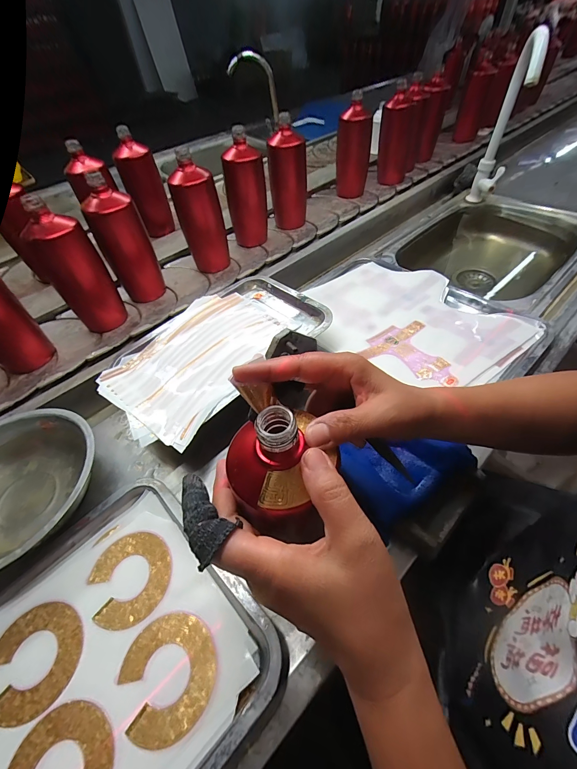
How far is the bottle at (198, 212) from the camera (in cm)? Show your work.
Opposite edges: (181, 149), (216, 273)
Real size ≈ 24.7 cm
Size in the image = √((216 - 181)² + (273 - 149)²) = 129 px
Focal length ≈ 320 px
Depth = focal length · real size / size in the image = 320 · 24.7 / 129 = 61.3 cm
